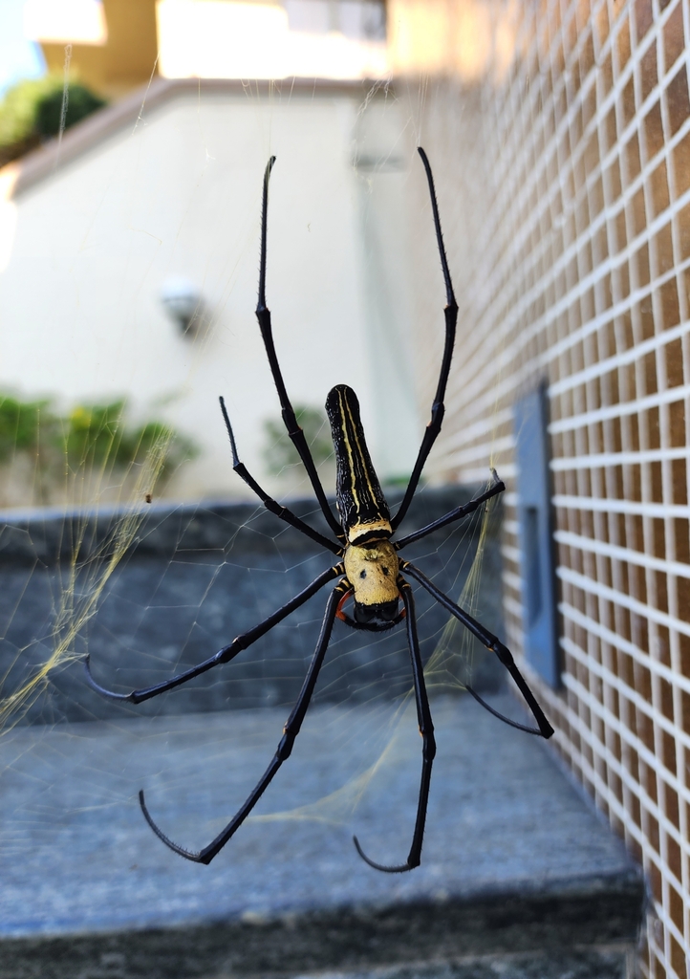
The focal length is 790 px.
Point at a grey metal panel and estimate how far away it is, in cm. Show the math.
Position in the image: (536, 535)
Endpoints: (530, 395), (551, 685)
Size in pixels = √((551 - 530)² + (685 - 395)²) = 291 px
Physical size ≈ 10.4 cm
Depth = focal length · physical size / size in pixels = 790 · 10.4 / 291 = 28.2 cm
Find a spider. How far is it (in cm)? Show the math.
Position in the image: (355, 563)
Endpoints: (359, 852), (422, 152)
Size in pixels = √((422 - 359)² + (852 - 152)²) = 703 px
Physical size ≈ 17.0 cm
Depth = focal length · physical size / size in pixels = 790 · 17.0 / 703 = 19.1 cm
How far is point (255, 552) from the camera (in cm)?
32.2
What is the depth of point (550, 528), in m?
0.272
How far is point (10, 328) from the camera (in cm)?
27.6
